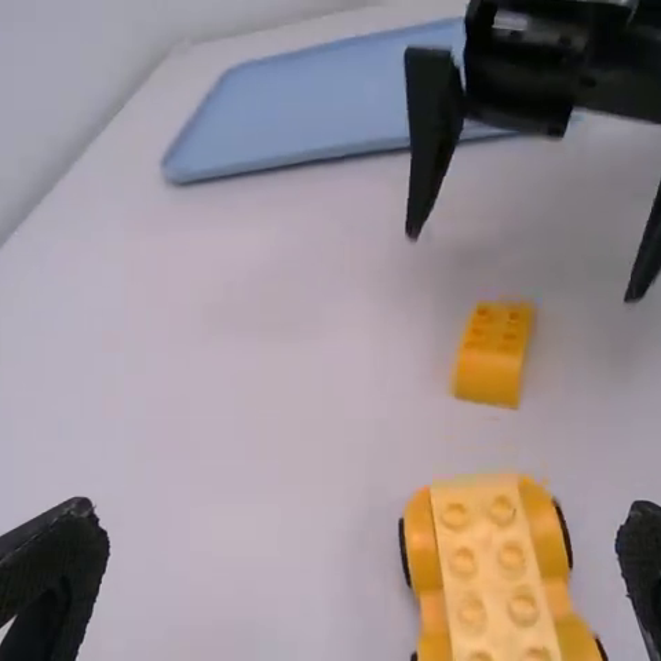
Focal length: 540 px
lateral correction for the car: right
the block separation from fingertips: 7.1 inches
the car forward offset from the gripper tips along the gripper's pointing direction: 2.1 inches
